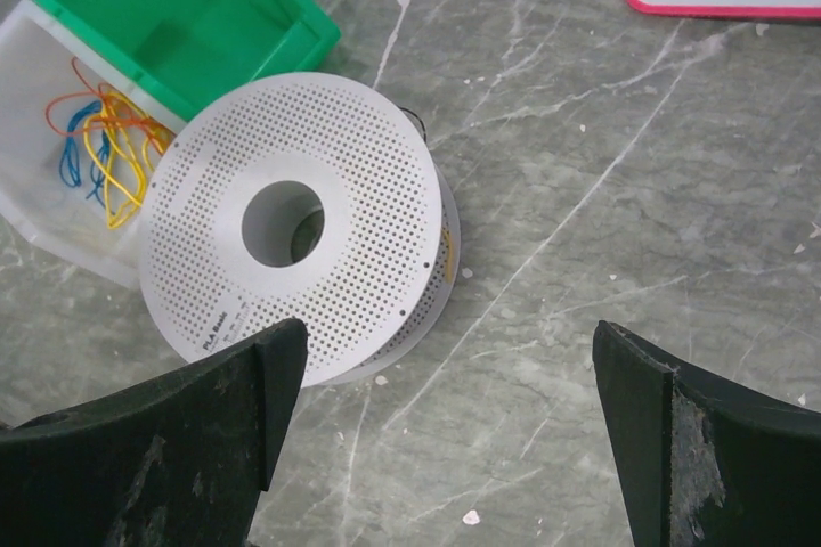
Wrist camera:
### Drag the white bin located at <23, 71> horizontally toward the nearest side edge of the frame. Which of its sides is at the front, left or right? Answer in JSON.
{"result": "left"}

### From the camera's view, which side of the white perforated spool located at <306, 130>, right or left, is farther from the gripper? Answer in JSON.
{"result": "left"}

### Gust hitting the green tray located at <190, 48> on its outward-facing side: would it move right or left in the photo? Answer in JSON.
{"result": "right"}

